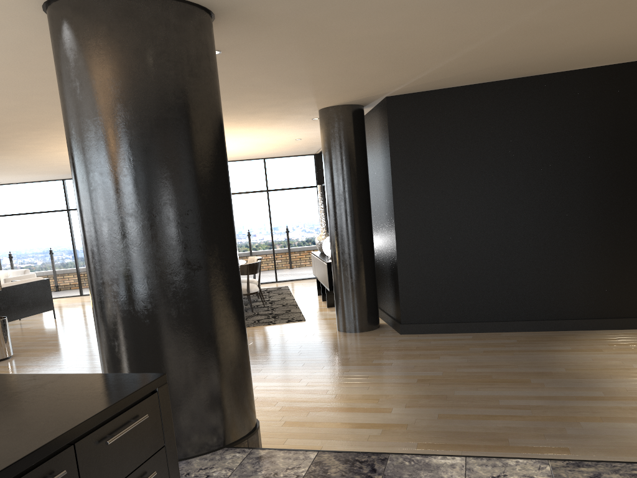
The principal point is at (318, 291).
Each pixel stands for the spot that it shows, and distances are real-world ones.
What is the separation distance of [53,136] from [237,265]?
4.79 m

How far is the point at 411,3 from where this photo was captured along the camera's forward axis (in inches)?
130

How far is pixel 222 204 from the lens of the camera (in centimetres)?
321

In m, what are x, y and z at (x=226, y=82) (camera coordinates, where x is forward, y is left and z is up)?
(4.85, 0.82, 1.85)

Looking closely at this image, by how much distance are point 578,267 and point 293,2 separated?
14.1ft

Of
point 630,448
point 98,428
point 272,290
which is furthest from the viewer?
point 272,290

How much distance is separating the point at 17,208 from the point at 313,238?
22.6 feet

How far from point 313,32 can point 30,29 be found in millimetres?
1724

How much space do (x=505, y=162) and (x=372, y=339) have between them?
2.45m

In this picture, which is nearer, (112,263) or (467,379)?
(112,263)

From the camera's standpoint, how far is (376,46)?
4.14m

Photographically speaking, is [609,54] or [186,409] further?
[609,54]

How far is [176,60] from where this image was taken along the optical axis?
2937 millimetres

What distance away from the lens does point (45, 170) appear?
1057cm

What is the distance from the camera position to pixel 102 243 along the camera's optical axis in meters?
2.94

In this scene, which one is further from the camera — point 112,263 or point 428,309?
point 428,309

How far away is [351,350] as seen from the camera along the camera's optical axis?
6.05 metres

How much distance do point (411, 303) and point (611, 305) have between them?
213cm

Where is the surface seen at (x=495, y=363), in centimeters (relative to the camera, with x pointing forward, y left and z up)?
(513, -165, -67)

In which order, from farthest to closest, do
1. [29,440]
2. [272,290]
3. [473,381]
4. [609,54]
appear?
1. [272,290]
2. [609,54]
3. [473,381]
4. [29,440]

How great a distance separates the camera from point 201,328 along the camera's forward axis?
3127mm

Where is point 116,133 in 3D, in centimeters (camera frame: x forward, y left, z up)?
(285, 105, 82)

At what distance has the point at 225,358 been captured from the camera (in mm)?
3248
